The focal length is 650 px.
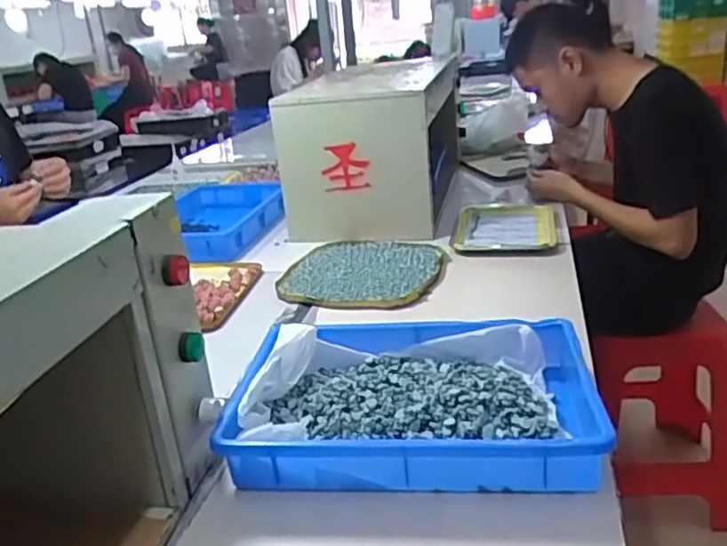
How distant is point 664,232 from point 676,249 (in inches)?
1.59

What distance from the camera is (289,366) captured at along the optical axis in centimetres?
75.4

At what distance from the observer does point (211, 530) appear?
59.1 centimetres

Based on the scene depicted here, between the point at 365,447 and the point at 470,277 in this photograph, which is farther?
the point at 470,277

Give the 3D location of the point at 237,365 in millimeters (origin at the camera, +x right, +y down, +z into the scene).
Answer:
(-180, 133, 925)

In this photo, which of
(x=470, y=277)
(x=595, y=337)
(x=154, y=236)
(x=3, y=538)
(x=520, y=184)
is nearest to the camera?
(x=154, y=236)

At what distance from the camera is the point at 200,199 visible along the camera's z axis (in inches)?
64.39

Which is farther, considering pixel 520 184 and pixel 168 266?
pixel 520 184

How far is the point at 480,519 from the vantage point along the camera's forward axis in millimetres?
569

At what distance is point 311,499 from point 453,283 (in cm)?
65.6

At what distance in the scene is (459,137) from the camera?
185.1cm

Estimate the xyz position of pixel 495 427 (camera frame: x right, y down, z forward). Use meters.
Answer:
(0.131, 0.153, 0.644)

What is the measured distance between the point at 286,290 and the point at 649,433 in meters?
1.44

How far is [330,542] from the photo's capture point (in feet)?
1.83

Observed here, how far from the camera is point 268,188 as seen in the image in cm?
157.6

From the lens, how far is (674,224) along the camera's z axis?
4.016 ft

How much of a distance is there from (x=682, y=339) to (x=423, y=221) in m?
0.65

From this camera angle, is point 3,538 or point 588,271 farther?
point 588,271

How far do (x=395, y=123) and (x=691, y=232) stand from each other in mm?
597

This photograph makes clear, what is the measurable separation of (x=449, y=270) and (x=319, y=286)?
0.25 meters

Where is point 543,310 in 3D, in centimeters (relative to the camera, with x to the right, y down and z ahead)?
(33.9, 7.1, 122.2)

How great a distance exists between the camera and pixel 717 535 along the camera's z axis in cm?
150.8

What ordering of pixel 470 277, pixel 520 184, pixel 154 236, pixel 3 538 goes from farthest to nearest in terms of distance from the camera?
pixel 520 184, pixel 470 277, pixel 3 538, pixel 154 236
